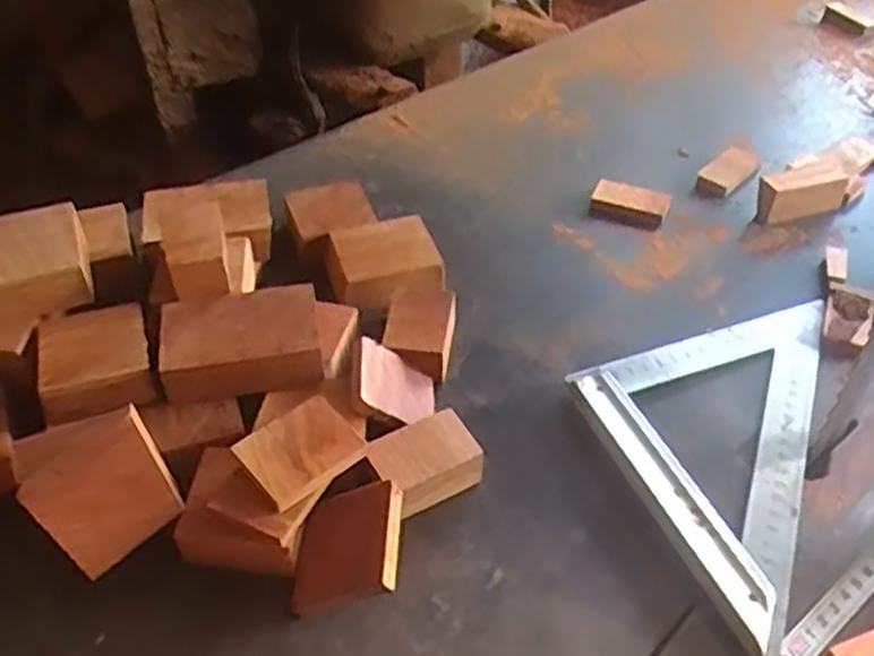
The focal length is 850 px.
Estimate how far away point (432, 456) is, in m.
0.433
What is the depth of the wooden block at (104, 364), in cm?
46.6
